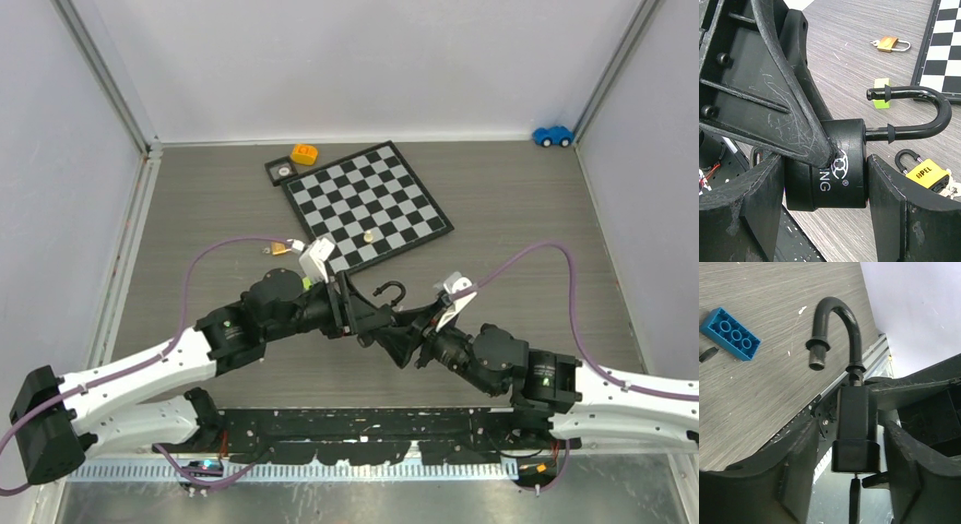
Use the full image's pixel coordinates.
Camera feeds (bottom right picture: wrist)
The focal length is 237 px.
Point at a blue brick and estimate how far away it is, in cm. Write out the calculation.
Position in the image: (730, 330)
Opposite edges: (721, 347), (741, 324)
Span in the image = √((741 − 721)² + (347 − 324)²) = 30 px
Actual span ≈ 3.7 cm
Depth = focal length × actual span ÷ span in the image = 237 × 3.7 ÷ 30 = 29.2 cm
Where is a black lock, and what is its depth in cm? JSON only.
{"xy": [854, 406], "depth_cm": 13.1}
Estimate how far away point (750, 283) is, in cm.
33.2
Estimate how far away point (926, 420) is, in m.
0.197
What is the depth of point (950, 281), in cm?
57.4
